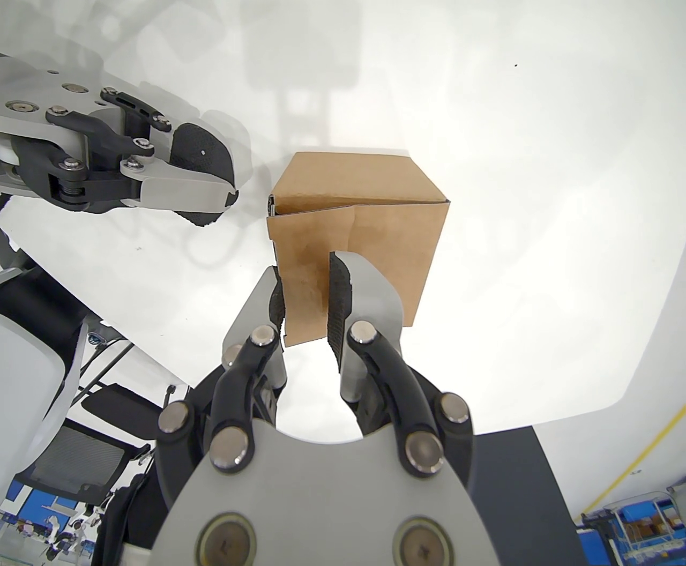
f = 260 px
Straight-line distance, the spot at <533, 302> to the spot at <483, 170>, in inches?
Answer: 6.2
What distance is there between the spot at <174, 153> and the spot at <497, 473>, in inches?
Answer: 43.9
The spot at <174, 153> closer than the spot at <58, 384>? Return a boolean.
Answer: true
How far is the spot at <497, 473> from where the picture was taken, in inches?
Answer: 29.9
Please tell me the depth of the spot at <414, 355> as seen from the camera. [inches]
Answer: 12.3
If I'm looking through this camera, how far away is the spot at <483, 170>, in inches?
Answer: 7.1
